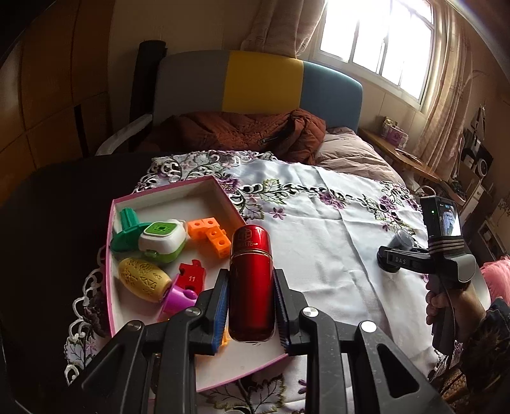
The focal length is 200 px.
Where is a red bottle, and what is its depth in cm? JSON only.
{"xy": [251, 280], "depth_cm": 10.2}
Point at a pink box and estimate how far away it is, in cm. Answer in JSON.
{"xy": [110, 255], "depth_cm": 20.8}
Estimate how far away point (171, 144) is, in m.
0.687
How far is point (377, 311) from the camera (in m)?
0.218
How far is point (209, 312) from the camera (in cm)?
7.6
